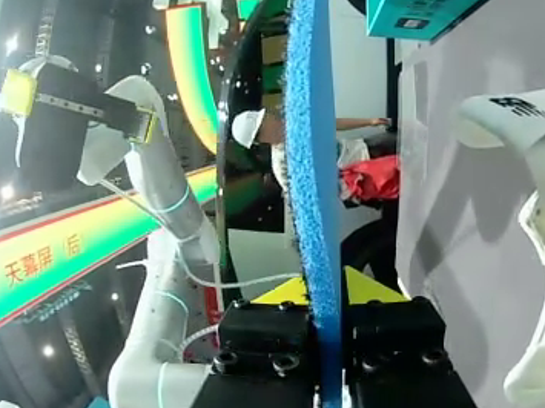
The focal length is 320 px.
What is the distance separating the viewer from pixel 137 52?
18.389 ft

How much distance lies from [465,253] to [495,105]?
0.431 metres

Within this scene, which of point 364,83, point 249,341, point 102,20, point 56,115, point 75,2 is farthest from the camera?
point 102,20

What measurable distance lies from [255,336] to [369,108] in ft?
8.494

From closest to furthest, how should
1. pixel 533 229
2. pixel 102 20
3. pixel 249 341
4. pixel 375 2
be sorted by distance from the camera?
pixel 249 341 → pixel 533 229 → pixel 375 2 → pixel 102 20

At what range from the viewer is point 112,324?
18.310ft

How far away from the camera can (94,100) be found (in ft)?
0.832

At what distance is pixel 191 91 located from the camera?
6.197 meters

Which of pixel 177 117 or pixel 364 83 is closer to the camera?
pixel 364 83

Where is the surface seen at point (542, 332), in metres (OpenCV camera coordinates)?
(0.150, 0.085, 0.132)

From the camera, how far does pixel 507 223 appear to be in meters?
0.318

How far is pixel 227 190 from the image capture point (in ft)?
9.211

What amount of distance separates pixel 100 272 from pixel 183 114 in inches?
142.23

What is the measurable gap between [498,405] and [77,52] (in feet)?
19.780

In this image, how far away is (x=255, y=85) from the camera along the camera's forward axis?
106.16 inches

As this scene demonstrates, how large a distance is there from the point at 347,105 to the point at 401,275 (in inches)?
73.11

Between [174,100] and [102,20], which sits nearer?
[102,20]

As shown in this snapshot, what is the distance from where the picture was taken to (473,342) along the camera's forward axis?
1.287ft

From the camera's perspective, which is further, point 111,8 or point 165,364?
point 111,8

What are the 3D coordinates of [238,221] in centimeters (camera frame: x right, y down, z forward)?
(-30.4, 16.0, 291.7)

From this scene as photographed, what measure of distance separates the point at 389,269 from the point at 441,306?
2161 millimetres

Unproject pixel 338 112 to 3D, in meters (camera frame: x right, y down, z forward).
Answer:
(0.512, -0.717, 2.449)

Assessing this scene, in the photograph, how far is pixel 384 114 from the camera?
2.410 meters
